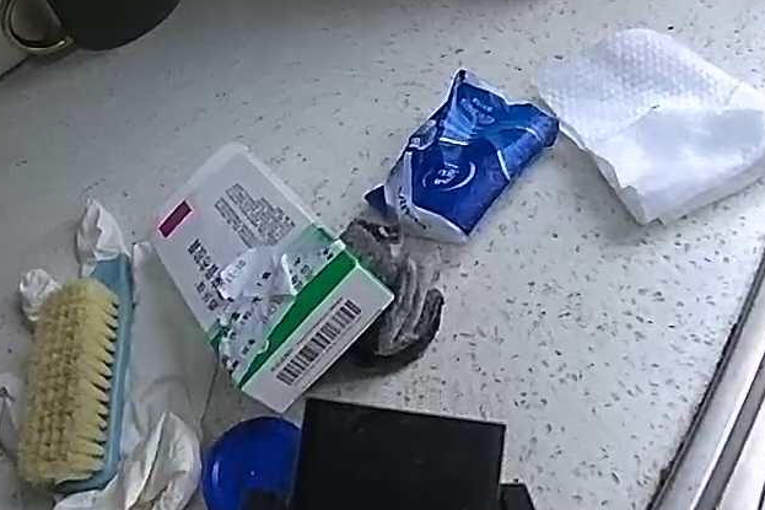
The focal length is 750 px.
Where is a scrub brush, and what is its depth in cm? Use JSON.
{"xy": [76, 372], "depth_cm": 28.5}
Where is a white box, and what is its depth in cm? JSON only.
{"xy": [281, 312], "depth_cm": 24.9}
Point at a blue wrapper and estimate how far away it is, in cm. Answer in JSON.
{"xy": [458, 162], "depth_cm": 31.0}
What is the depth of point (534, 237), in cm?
30.7
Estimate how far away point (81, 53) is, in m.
0.458
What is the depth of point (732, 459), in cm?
24.2
